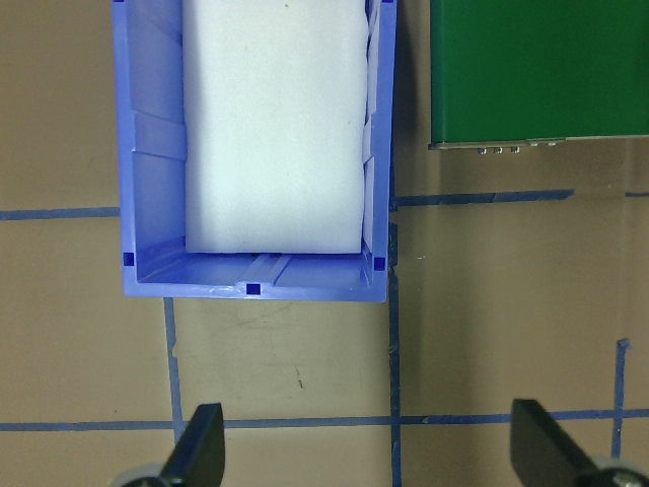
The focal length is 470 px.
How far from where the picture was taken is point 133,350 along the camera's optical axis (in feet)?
1.720

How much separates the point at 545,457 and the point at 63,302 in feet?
1.743

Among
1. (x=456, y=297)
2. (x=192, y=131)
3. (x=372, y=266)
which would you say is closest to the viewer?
(x=372, y=266)

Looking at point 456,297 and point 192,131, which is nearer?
point 192,131

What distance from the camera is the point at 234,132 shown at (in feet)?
1.471

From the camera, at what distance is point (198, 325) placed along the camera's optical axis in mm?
516

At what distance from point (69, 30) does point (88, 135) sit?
0.105 meters

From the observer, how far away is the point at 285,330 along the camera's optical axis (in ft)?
1.682

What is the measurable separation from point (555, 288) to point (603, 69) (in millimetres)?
218

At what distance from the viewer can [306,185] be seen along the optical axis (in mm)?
453

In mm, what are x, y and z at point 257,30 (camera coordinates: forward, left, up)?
(435, 66, 197)

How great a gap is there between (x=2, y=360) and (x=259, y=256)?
1.091 ft

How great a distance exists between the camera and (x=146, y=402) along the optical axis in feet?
1.749

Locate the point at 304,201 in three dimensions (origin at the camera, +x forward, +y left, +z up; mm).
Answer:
(455, 23, 41)

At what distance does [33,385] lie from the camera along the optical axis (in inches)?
21.11

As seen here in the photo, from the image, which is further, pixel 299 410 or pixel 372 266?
pixel 299 410

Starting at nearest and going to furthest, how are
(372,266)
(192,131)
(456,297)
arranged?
(372,266)
(192,131)
(456,297)

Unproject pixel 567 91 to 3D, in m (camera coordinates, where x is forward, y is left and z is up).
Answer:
(0.396, -0.202, 0.128)

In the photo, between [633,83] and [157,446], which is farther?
[157,446]

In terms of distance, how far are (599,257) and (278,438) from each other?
1.312ft

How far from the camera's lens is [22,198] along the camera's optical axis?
503 mm

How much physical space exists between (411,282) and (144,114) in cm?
30.2

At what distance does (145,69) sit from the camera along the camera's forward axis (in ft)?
1.244
